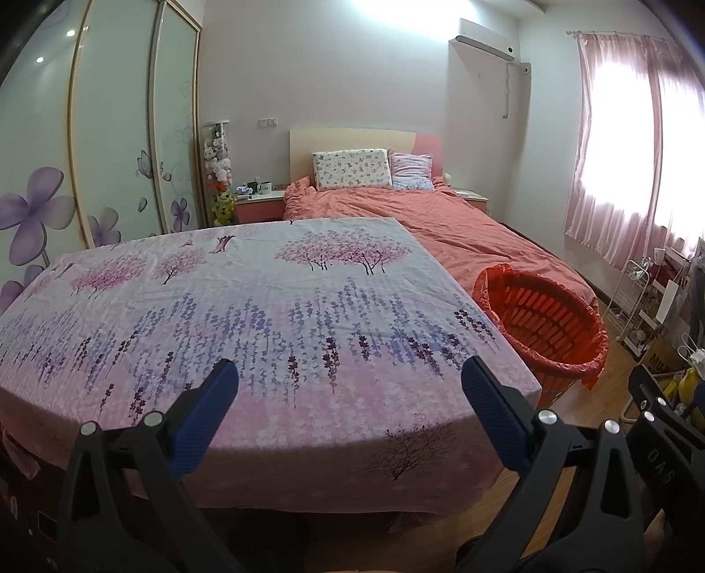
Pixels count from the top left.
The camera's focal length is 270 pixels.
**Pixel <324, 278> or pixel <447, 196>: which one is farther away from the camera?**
Pixel <447, 196>.

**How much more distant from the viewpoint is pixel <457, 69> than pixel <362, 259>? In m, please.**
Approx. 1.48 meters.

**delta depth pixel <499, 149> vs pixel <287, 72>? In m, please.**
Approx. 0.73 meters.

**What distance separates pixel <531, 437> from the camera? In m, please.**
Approx. 0.06 meters.

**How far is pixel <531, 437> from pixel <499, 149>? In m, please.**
Approx. 3.40 meters.

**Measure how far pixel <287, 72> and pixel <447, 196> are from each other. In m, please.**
Approx. 1.82 meters.

